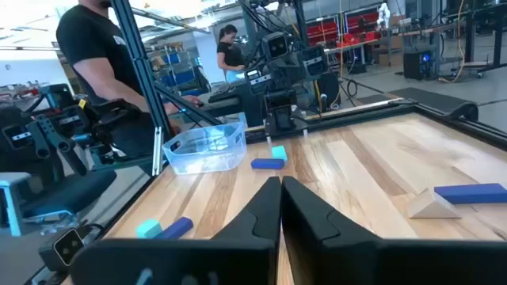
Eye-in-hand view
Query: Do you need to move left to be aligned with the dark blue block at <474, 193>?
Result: no
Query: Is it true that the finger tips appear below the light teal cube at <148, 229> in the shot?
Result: No.
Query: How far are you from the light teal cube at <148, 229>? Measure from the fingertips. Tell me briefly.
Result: roughly 36.1 cm
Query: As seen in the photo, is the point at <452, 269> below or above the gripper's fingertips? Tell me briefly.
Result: In the photo, the point at <452, 269> is below the gripper's fingertips.
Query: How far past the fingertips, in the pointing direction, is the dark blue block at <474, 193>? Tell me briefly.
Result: Estimated 20.1 cm.
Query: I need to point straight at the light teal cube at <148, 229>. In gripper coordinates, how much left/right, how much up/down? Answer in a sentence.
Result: You'd move 18.0 cm to the left and 21.0 cm down.
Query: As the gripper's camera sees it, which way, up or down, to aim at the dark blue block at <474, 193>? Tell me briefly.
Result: Needs to go down.
